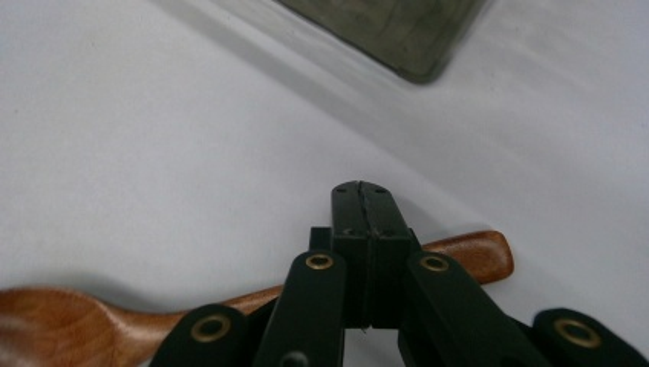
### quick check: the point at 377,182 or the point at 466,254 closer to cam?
The point at 466,254

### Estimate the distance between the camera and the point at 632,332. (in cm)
9.9 centimeters

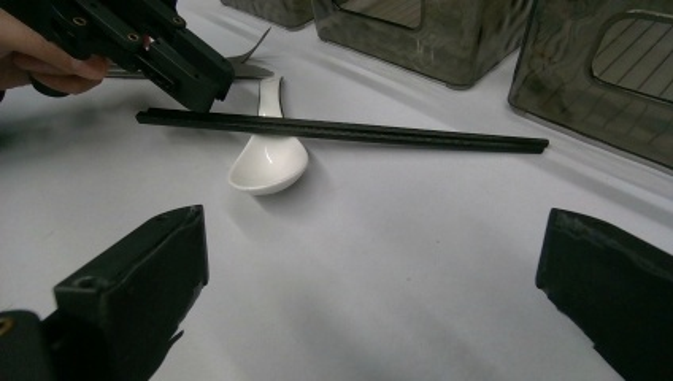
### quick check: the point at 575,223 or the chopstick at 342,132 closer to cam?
The point at 575,223

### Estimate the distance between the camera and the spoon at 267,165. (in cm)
19.2 centimeters

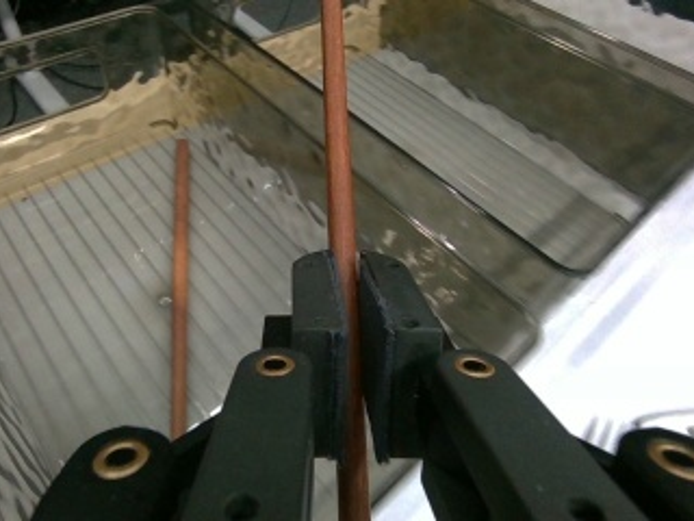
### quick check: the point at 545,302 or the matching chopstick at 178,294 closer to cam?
The point at 545,302

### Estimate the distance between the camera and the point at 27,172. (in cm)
25.5 centimeters

